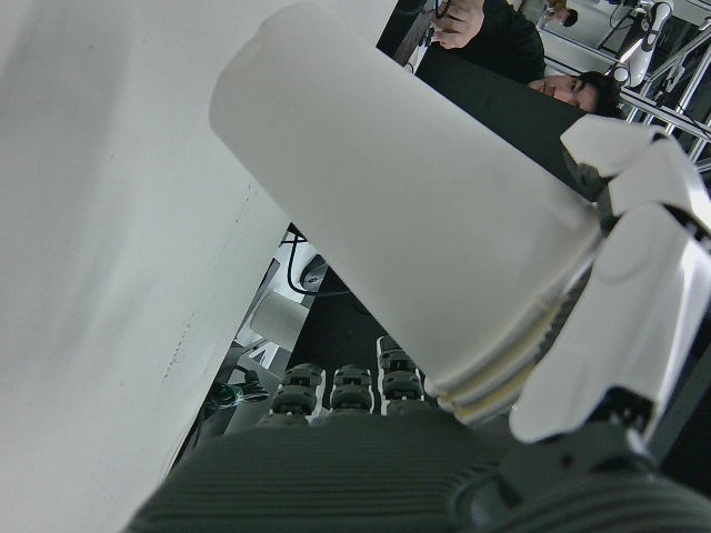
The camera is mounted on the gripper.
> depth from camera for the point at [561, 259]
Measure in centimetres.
10.7 centimetres.
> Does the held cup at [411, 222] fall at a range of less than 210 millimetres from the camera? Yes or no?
Yes.
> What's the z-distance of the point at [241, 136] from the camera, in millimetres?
150 millimetres.
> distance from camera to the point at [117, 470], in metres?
0.419 metres.
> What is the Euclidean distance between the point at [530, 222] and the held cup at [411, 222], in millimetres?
26 millimetres.
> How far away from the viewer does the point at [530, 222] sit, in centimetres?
11.2 centimetres.
